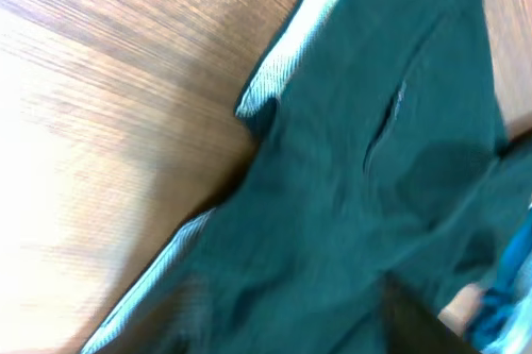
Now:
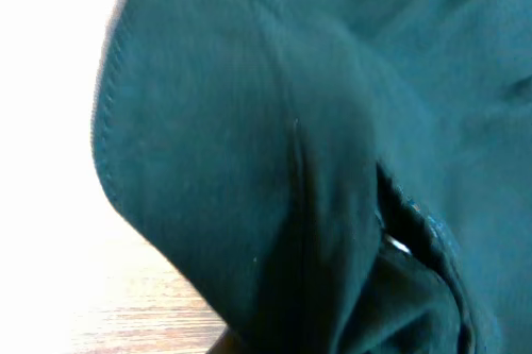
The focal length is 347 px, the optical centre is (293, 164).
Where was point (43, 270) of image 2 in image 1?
out of view
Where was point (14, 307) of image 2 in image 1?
out of view
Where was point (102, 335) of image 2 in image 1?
out of view
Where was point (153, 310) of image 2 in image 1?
out of view
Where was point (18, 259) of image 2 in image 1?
out of view
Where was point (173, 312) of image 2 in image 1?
out of view
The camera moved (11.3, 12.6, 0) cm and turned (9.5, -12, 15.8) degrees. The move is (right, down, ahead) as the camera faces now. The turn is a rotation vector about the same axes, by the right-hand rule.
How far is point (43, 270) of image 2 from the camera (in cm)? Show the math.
Same point in image 1: out of view, so can't triangulate
Depth by eye ~ 18.3 cm
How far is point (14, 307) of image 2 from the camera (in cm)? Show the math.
Same point in image 1: out of view, so can't triangulate
Depth by eye ~ 17.8 cm
